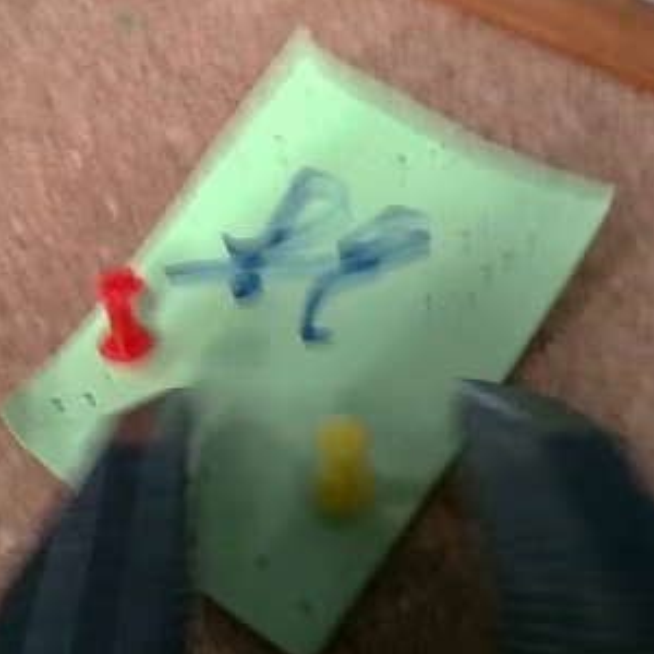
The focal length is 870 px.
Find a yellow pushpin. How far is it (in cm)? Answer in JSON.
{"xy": [343, 465], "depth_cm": 10.5}
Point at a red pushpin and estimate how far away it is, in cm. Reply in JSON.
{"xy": [118, 321], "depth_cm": 11.1}
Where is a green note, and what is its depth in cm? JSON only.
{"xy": [301, 325], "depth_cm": 11.5}
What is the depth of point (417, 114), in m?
0.13
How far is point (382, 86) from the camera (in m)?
0.14
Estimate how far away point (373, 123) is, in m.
0.13
